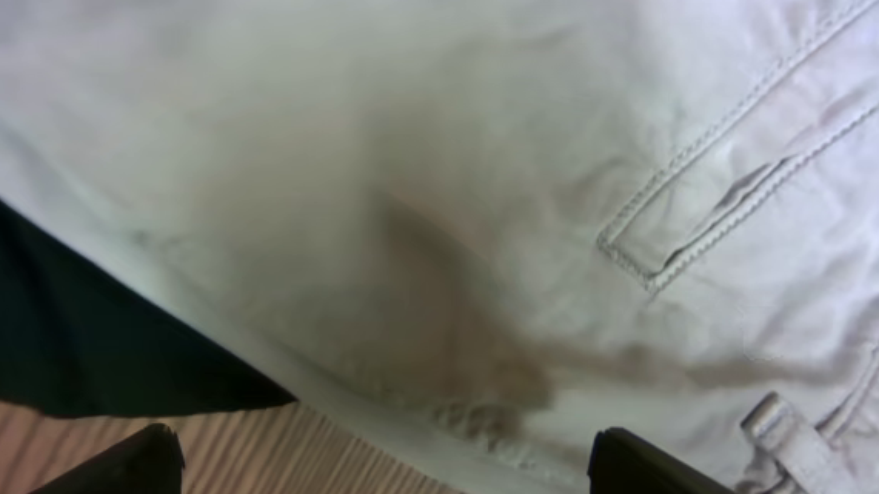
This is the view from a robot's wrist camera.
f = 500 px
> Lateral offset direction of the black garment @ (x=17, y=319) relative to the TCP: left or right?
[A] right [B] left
[B]
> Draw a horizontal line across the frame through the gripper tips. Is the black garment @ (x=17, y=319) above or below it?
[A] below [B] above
[B]
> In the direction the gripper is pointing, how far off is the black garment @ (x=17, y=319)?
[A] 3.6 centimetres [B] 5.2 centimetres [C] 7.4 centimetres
[B]
